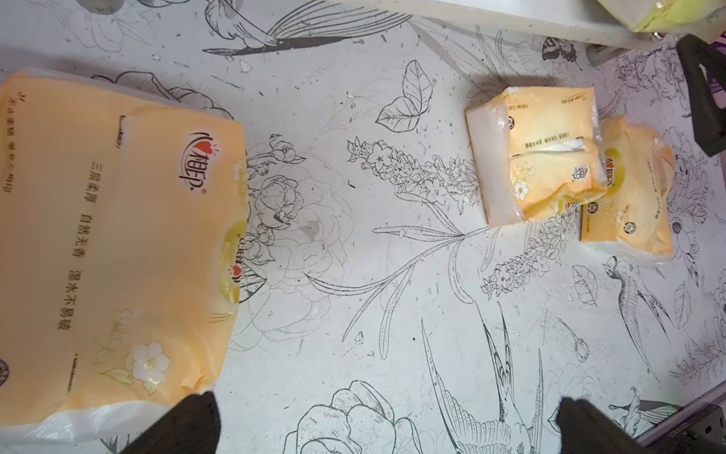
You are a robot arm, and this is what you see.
**Question:** From the point at (700, 72), how far is the point at (121, 270) in inches? Format: JSON
**Answer:** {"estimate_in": 15.3}

**Question:** From the point at (553, 258), how far is the point at (22, 429) in inches? Format: JSON
**Answer:** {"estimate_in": 14.2}

**Question:** From the point at (563, 372), how far is the point at (475, 255) in inches? Format: JSON
**Answer:** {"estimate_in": 5.5}

**Question:** Could you estimate how far the point at (563, 372) is from the camera in inches? Format: JSON
**Answer:** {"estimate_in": 12.8}

**Question:** The point at (121, 270) closer than 3 in to the lens? Format: JSON
**Answer:** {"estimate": false}

**Question:** I want to know how far the point at (22, 429) is from the camera. Answer in inches. Format: JSON
**Answer:** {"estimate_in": 5.7}

**Question:** the point at (705, 51) further than 20 in from cam
Format: JSON
**Answer:** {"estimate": false}

**Question:** which is deeper the point at (700, 72) or the point at (553, 258)
Format: JSON
**Answer:** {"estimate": "point at (553, 258)"}

